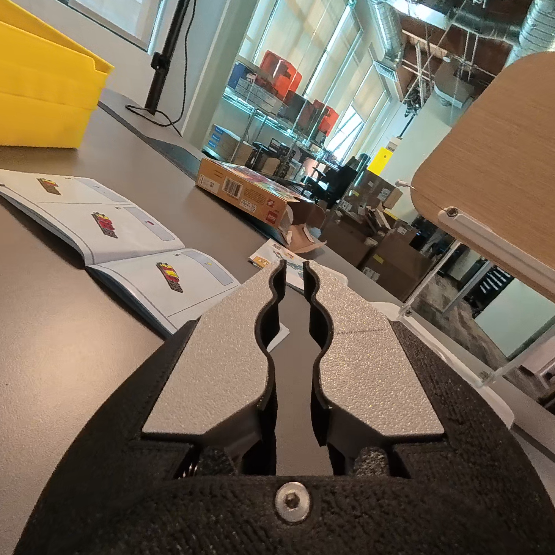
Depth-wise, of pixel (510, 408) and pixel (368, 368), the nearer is pixel (368, 368).
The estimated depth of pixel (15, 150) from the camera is 32.0 cm.
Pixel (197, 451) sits 6.2 cm from the camera.
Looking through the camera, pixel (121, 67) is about 295.1 cm away.
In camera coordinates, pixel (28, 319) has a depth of 17.3 cm.
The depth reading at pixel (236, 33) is 318.5 cm.
